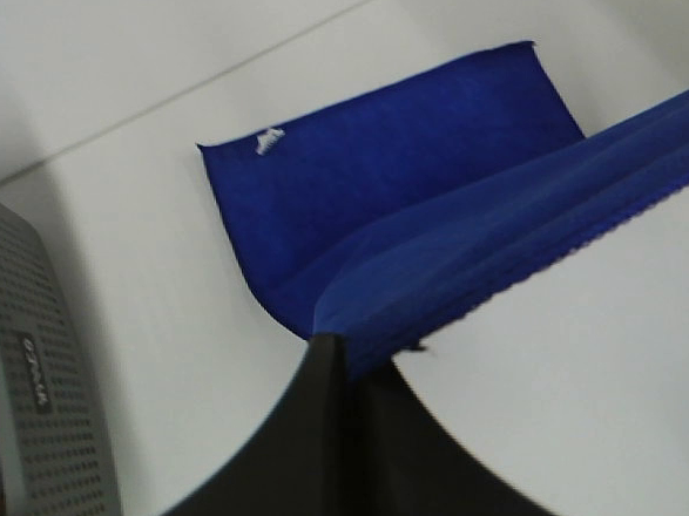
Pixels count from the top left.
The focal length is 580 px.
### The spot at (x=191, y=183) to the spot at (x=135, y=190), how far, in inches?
Just about 1.8 in.

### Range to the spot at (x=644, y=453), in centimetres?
Maybe 46.0 cm.

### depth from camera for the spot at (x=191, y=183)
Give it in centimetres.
Approximately 48.0 cm.

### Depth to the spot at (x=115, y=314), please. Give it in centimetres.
It's about 44.9 cm away.

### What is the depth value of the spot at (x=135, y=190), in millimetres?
The camera is 480 mm from the spot at (x=135, y=190).

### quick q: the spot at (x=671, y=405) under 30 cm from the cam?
no

